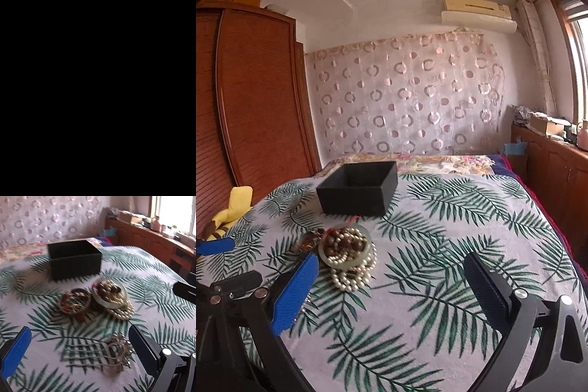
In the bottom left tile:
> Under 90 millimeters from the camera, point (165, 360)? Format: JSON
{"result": true}
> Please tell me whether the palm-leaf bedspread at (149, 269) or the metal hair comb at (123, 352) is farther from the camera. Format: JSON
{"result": "palm-leaf bedspread"}
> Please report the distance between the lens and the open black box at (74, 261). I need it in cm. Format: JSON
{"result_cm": 26.2}
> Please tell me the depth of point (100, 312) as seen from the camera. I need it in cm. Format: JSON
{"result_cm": 21.9}
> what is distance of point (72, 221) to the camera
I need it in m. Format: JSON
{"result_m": 1.830}
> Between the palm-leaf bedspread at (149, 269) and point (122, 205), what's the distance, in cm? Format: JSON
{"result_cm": 223.9}
